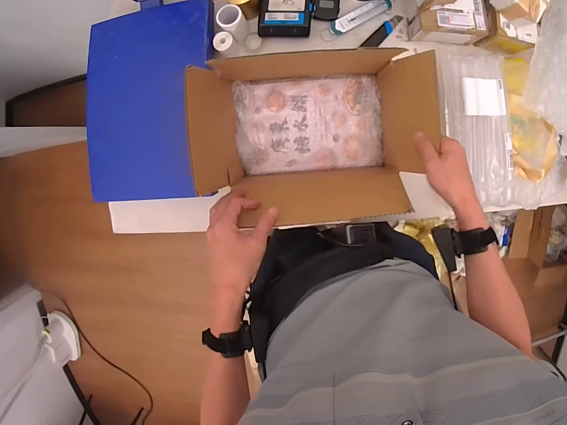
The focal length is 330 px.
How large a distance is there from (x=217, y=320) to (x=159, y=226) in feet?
1.320

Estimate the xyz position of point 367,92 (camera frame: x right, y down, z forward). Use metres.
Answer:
(0.164, -0.240, 0.618)

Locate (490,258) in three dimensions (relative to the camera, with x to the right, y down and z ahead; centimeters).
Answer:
(27.7, 6.8, 38.5)

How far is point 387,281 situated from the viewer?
0.423 metres

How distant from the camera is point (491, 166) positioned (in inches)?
22.29

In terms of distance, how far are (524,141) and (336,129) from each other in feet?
1.423

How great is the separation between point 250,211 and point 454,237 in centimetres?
30.4

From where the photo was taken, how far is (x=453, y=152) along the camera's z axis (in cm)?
42.1

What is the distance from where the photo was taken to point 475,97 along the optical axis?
53.6 centimetres

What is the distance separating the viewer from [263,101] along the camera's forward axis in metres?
0.644

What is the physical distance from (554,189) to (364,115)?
1.661ft

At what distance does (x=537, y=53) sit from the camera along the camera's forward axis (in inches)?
17.23

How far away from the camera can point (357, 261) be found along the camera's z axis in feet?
1.524

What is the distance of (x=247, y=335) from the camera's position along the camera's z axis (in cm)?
44.5

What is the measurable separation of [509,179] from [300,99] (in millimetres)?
466

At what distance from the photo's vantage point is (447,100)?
57.8 centimetres

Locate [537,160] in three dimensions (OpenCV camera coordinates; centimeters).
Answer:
(56.7, -11.0, 58.2)

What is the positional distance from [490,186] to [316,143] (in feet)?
1.227
